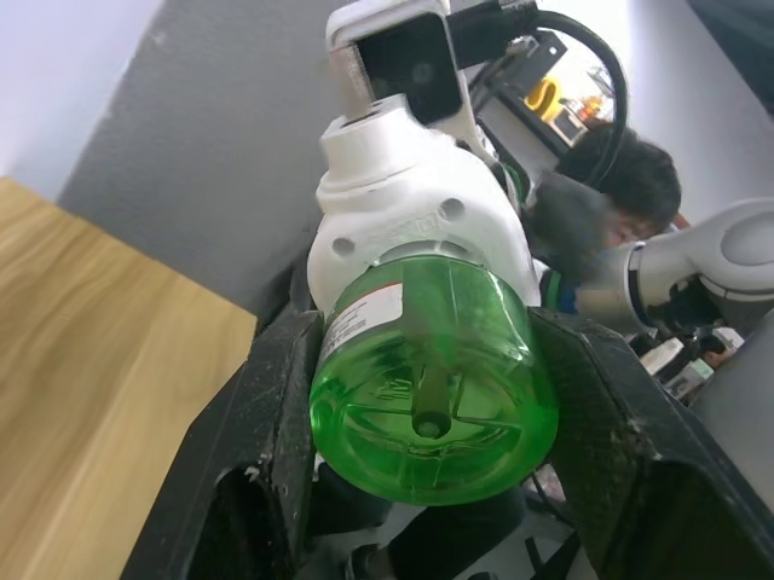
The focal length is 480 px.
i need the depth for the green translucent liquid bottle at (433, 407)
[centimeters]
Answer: Around 8.0 cm.
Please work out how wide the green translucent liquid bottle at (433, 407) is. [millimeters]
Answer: Around 38 mm.
